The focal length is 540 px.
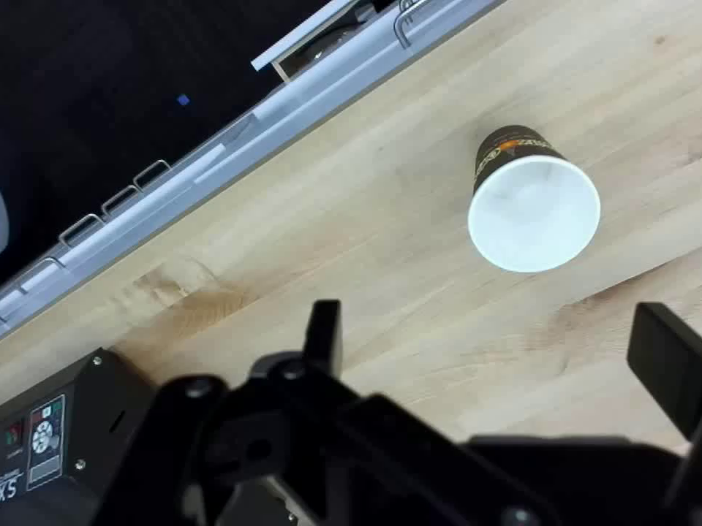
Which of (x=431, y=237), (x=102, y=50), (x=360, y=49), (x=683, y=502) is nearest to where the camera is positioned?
(x=683, y=502)

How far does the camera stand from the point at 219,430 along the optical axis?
0.10m

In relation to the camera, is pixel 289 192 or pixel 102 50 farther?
pixel 102 50

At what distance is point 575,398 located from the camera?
0.59m

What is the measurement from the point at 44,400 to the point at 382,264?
37.5cm

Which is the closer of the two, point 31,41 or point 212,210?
point 212,210

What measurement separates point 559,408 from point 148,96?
114.9cm

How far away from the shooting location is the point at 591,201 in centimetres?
35.0

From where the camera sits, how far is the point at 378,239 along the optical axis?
504mm

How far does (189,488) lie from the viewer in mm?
84

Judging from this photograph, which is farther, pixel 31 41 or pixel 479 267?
pixel 31 41

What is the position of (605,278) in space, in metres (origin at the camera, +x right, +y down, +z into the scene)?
(0.244, 0.015, 0.501)

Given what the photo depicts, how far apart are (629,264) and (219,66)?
1048mm

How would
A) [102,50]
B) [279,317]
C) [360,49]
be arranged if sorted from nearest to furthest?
[360,49] → [279,317] → [102,50]

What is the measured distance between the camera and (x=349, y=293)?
541mm

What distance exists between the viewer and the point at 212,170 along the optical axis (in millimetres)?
522

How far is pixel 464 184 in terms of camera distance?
0.47 m

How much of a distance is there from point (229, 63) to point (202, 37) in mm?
76

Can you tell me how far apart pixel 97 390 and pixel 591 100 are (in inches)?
21.19

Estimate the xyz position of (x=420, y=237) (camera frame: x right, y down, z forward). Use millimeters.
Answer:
(66, -24, 499)

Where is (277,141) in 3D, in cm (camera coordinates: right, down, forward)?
(-6.5, -10.8, 48.2)

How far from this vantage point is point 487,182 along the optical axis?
1.142 ft

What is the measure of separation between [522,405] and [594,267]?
7.69 inches
